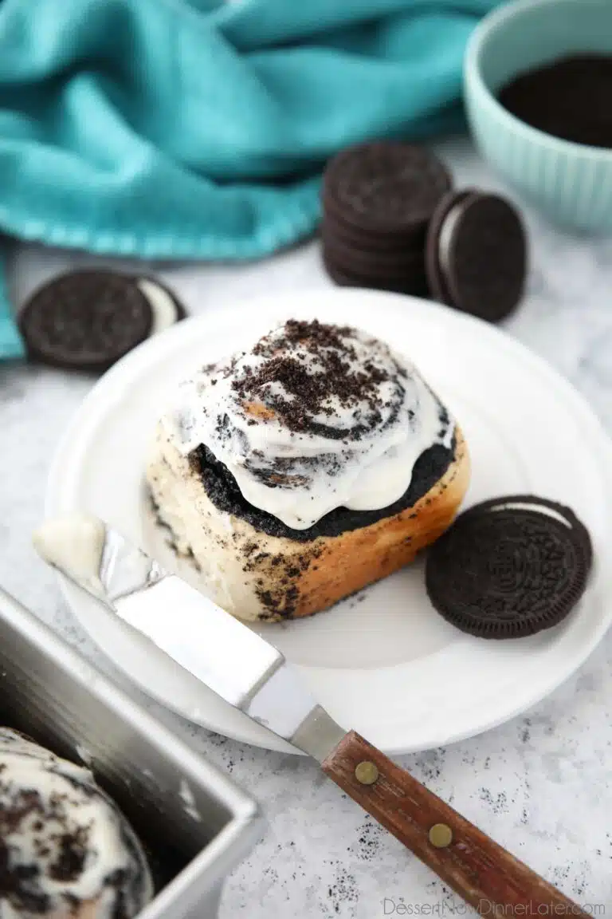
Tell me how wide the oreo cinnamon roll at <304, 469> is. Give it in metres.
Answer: 0.080 metres
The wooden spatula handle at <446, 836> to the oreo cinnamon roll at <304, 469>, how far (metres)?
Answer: 0.099 metres
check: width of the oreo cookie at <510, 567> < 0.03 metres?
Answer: no
